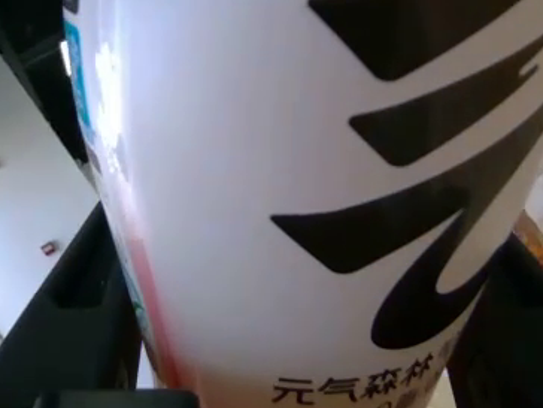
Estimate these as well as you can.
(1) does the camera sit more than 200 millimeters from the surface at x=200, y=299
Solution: No
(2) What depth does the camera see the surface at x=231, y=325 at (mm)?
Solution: ~68 millimeters
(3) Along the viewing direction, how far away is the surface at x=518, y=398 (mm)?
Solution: ~71 millimeters
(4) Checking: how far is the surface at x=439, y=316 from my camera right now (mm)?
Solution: ~72 millimeters
